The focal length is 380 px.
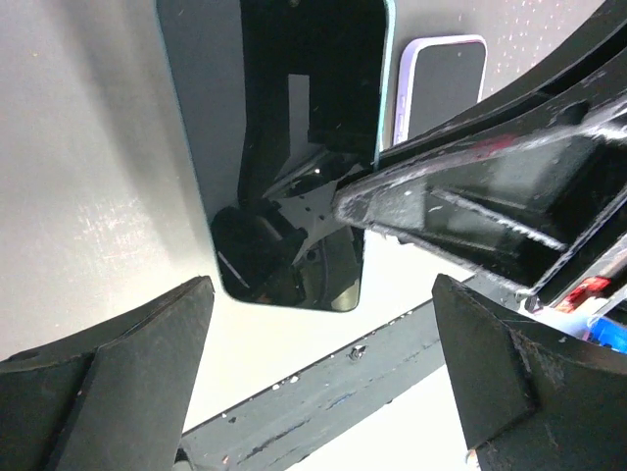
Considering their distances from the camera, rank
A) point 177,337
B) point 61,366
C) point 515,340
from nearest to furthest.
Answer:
point 61,366, point 515,340, point 177,337

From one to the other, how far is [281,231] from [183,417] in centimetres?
7.5

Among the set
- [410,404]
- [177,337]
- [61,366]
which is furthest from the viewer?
[410,404]

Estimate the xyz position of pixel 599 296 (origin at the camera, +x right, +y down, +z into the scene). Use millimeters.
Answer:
(94, 20, 127)

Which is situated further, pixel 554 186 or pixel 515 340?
pixel 554 186

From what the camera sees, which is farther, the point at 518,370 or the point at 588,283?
the point at 588,283

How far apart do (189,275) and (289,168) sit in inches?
4.57

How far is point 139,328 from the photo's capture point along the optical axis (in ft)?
0.308

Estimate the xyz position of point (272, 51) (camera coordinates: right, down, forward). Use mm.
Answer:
(-14, -56, 116)

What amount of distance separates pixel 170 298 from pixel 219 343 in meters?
0.153

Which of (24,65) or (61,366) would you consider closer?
(61,366)

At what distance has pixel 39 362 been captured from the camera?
68 mm

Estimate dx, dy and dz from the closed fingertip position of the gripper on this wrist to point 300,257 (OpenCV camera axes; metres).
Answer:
(-0.009, -0.010, 0.014)

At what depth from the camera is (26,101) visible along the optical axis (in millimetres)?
149

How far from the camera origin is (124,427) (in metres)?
0.086

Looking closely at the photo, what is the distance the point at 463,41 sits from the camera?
250 mm

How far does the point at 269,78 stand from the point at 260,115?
13 millimetres

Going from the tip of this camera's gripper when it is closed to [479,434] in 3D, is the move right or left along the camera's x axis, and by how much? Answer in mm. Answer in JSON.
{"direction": "right", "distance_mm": 44}

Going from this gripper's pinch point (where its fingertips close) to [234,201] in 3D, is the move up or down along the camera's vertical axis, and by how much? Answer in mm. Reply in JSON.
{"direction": "up", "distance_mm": 33}

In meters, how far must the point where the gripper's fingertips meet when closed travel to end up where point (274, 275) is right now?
0.031

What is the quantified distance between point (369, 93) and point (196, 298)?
0.291 feet

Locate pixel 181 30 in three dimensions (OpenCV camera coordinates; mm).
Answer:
(-43, -64, 118)

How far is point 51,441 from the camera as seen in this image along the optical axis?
66 mm

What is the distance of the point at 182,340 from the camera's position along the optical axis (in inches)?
4.71

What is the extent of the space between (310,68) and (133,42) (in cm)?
9.3

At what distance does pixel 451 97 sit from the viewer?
26.6 cm

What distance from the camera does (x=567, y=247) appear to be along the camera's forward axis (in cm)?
12.5
